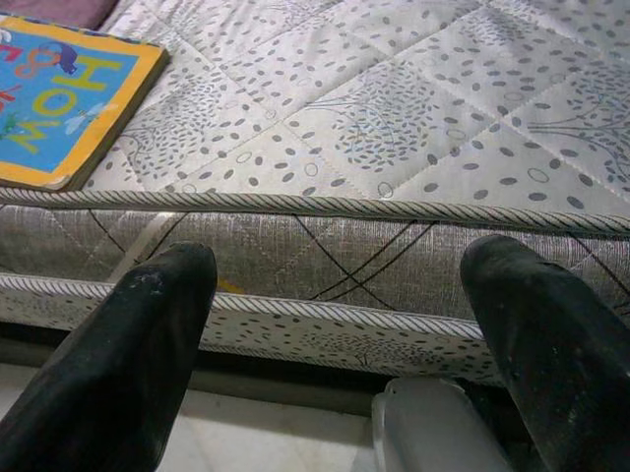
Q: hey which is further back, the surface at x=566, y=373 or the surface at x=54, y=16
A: Probably the surface at x=54, y=16.
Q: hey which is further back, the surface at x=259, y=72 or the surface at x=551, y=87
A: Probably the surface at x=259, y=72.
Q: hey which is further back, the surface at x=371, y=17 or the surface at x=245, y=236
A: Probably the surface at x=371, y=17.
